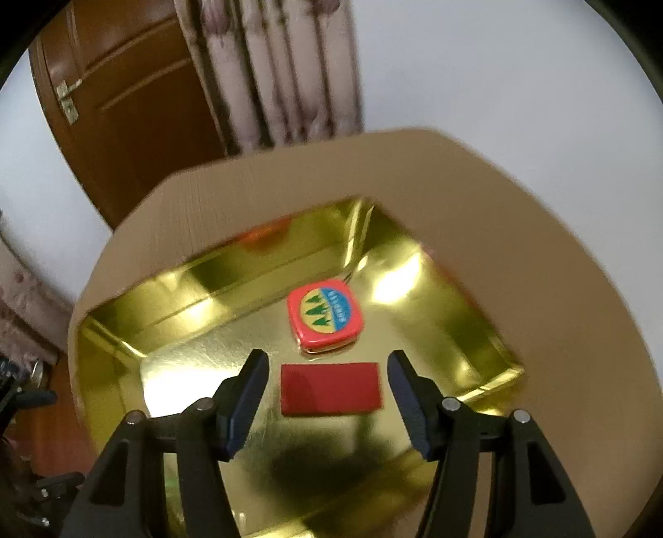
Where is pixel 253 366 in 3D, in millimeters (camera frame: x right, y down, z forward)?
(-32, 34, 98)

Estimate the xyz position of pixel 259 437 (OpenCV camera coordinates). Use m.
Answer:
(-0.053, 0.113, 0.159)

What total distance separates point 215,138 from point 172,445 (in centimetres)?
98.1

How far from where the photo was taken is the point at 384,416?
0.535 feet

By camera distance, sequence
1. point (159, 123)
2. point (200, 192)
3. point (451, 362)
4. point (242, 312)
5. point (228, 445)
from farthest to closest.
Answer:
point (159, 123), point (200, 192), point (242, 312), point (451, 362), point (228, 445)

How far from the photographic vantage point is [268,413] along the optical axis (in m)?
0.17

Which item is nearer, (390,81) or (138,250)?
(138,250)

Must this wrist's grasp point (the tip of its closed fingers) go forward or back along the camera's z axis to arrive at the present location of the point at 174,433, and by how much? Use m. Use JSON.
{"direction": "back", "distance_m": 0.069}

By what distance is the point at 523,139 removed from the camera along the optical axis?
9.99 inches

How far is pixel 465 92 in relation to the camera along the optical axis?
0.29m

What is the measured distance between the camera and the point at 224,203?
1.054 feet

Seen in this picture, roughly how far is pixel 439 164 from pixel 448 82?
178 mm

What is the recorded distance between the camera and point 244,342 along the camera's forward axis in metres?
0.20

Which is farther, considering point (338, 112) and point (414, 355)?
point (338, 112)

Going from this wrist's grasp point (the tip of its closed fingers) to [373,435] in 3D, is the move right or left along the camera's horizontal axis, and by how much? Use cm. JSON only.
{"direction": "right", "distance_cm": 2.9}

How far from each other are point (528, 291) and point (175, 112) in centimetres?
104.3

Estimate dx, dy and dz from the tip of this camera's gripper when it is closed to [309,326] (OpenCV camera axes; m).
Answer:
(-0.016, -0.008, 0.045)

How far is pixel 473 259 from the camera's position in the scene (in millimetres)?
235

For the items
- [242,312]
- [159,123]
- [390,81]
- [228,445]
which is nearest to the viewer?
[228,445]

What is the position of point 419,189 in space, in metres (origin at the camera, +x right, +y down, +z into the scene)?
(0.118, -0.128, 0.310)

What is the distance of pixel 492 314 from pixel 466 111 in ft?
1.19

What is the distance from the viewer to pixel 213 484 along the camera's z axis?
0.140 ft

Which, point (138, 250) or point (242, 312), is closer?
point (242, 312)

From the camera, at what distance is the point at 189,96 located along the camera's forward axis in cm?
57.9

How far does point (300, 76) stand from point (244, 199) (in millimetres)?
526

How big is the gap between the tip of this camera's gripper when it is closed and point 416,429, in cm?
6.4

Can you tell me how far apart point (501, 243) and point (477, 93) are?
271 millimetres
